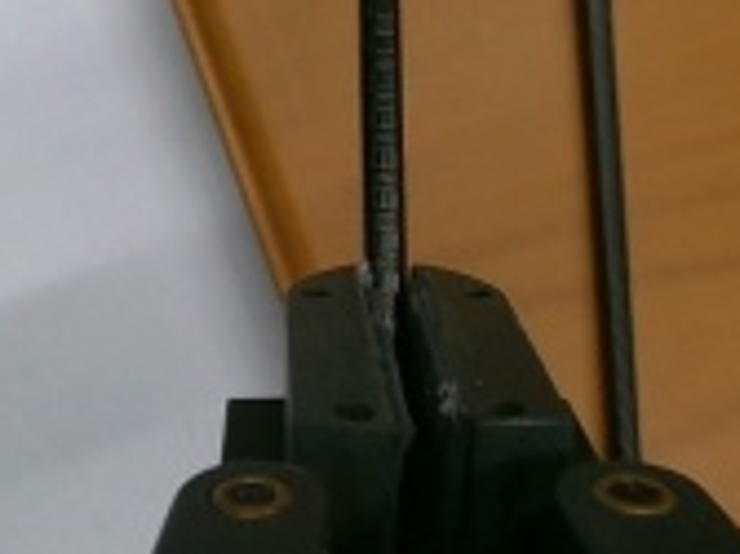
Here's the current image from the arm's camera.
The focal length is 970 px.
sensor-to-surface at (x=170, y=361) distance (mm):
169
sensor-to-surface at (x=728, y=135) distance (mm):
191
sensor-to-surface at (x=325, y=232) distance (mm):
174
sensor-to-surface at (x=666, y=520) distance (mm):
72
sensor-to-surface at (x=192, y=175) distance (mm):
177
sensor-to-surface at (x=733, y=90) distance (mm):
193
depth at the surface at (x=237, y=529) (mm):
69
